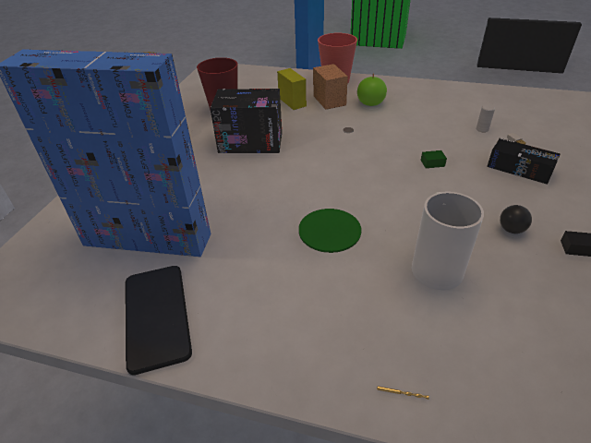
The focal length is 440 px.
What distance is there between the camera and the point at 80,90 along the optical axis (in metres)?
0.490

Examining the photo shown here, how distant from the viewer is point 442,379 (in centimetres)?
49.0

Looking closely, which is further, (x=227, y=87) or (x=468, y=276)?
(x=227, y=87)

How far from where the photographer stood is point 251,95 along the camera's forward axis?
2.701 feet

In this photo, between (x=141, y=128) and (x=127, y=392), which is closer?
(x=141, y=128)

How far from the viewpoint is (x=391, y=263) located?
0.624 m

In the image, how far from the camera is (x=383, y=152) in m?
0.839

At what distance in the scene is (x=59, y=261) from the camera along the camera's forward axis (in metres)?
0.648

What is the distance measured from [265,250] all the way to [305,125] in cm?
37.6

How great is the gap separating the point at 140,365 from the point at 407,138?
63.4cm

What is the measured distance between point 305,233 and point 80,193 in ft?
1.047

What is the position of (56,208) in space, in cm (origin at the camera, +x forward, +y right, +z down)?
(74.3, -40.2, -2.3)

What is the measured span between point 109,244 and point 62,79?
0.845 feet

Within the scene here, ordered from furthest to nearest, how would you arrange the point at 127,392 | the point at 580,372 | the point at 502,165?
the point at 127,392 → the point at 502,165 → the point at 580,372

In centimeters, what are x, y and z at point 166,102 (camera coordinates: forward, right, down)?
(49.4, -14.4, -13.3)

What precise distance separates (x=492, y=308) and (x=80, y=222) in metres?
0.576

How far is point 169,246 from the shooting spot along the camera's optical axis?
0.640m

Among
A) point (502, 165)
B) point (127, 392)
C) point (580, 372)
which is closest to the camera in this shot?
point (580, 372)

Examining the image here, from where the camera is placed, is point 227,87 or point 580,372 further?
point 227,87

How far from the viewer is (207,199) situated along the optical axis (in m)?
0.747

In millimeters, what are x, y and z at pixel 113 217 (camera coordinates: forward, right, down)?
(618, -256, -6)

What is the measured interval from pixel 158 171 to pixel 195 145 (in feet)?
1.130

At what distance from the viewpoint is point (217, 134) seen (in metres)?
0.826
